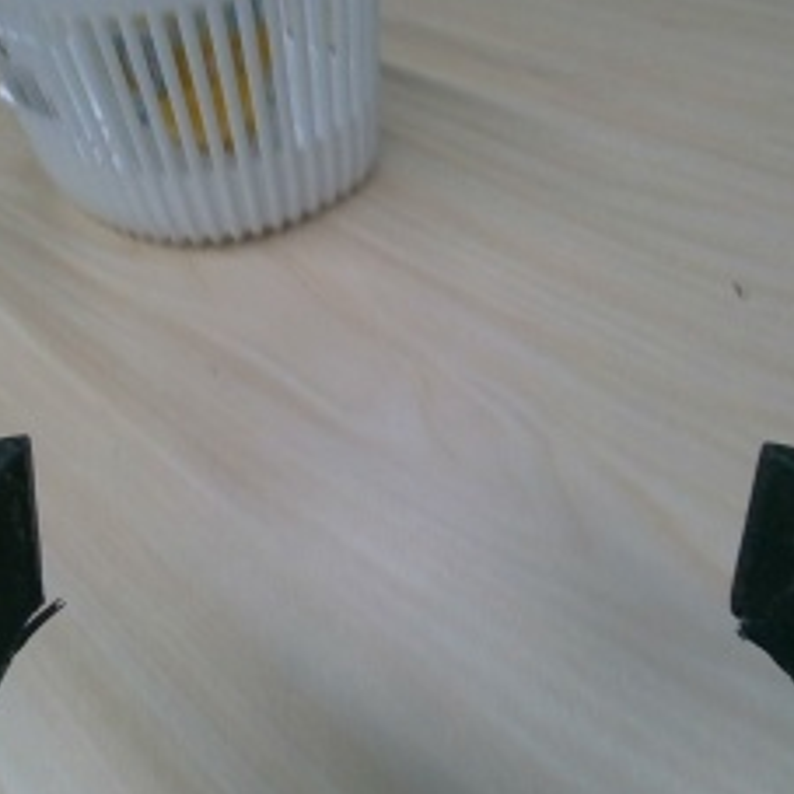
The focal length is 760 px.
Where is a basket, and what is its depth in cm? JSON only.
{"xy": [183, 110], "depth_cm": 22.7}
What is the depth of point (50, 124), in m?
0.25
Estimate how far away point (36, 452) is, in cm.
22.2
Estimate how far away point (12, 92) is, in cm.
25.7
